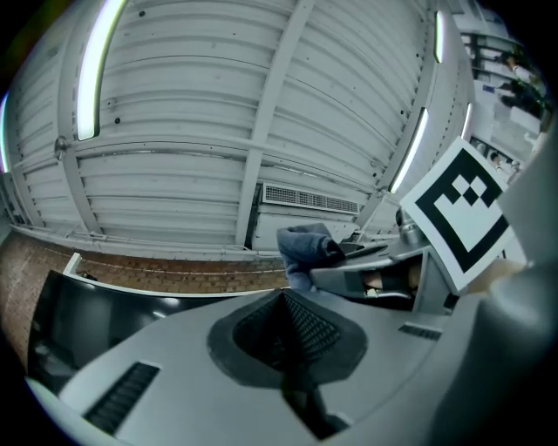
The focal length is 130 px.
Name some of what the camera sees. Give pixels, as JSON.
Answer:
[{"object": "white ribbed ceiling", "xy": [218, 104]}]

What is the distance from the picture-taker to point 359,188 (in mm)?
1684

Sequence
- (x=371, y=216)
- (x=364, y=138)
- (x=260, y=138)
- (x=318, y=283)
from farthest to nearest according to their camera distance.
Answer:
(x=371, y=216) > (x=364, y=138) > (x=260, y=138) > (x=318, y=283)

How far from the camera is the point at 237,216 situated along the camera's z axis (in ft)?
4.35

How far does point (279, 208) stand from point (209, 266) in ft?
2.94

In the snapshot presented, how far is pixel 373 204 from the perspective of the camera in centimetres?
177.5

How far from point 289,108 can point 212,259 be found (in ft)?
5.22

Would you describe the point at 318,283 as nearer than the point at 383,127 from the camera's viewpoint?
Yes

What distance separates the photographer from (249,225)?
1354mm

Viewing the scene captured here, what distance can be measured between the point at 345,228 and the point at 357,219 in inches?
27.39

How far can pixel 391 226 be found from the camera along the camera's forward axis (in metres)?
2.73

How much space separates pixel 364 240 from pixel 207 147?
238.6 centimetres

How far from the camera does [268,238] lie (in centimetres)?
131.5

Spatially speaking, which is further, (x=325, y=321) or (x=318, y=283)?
(x=318, y=283)

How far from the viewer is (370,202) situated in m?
1.83

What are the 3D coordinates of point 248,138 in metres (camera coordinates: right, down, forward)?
(-0.257, -0.731, 0.982)

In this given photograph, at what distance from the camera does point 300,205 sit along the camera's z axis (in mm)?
1196

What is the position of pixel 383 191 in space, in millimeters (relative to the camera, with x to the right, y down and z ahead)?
(1185, -384, 1261)
